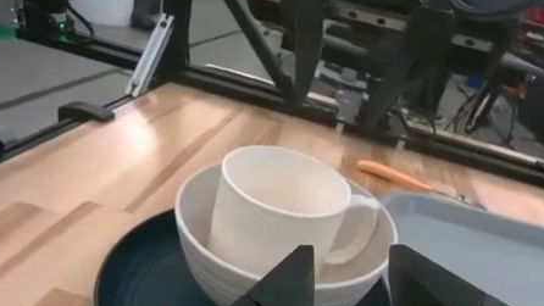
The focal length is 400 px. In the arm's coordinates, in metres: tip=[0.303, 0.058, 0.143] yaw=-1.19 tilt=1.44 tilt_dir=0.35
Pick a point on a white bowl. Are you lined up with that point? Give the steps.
White bowl: at (334, 298)
Spot straight below the gripper: below the picture
Offset right in the picture ~ 0.024 m
Offset up in the picture ~ 0.076 m
Picture right, in the arm's axes = (cos(yaw), sin(yaw)) = (cos(-1.19), sin(-1.19)) = (0.372, -0.928)
Picture up, in the arm's axes = (-sin(yaw), cos(yaw)) = (0.928, 0.372)
Move = offset right * picture right + offset up * picture up = 0.024 * (0.372, -0.928) + 0.076 * (0.928, 0.372) = (0.079, 0.006) m
New position = tip + move = (0.303, 0.058) + (0.079, 0.006) = (0.382, 0.064) m
Length of the move = sqrt(0.079**2 + 0.006**2) = 0.079 m
Lined up (within 0.02 m)? 0.079 >= 0.02, so no
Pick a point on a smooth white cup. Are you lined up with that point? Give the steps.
Smooth white cup: at (281, 215)
Spot straight below the gripper: below the picture
Offset right in the picture ~ -0.015 m
Offset up in the picture ~ 0.101 m
Picture right, in the arm's axes = (cos(yaw), sin(yaw)) = (cos(-1.19), sin(-1.19)) = (0.372, -0.928)
Picture up, in the arm's axes = (-sin(yaw), cos(yaw)) = (0.928, 0.372)
Move = offset right * picture right + offset up * picture up = -0.015 * (0.372, -0.928) + 0.101 * (0.928, 0.372) = (0.088, 0.051) m
New position = tip + move = (0.303, 0.058) + (0.088, 0.051) = (0.391, 0.109) m
Length of the move = sqrt(0.088**2 + 0.051**2) = 0.102 m
Lined up (within 0.02 m)? 0.102 >= 0.02, so no
